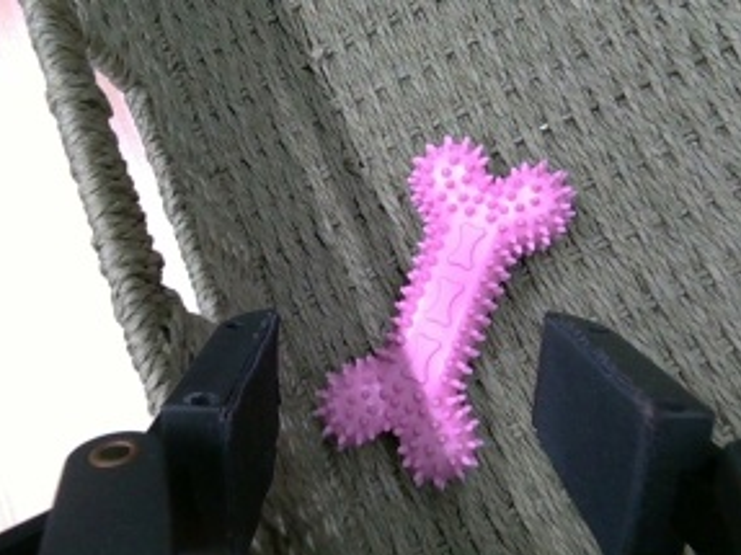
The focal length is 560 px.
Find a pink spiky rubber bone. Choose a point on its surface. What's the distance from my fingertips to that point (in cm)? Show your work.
Where the fingertips would meet: pixel (397, 342), depth ≈ 11.2 cm
Pink spiky rubber bone: pixel (491, 218), depth ≈ 18.9 cm
Forward = object depth - fingertip depth = 18.9 - 11.2 = 7.7 cm
Right of the fingertips ≈ 3.8 cm
Down from the fingertips ≈ -3.7 cm
Distance = √(forward² + right² + down²) = √(7.7² + 3.8² + (-3.7)²) = 9.3 cm
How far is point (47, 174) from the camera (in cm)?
26.2
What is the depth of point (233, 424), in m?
0.07
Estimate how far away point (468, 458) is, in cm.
18.3
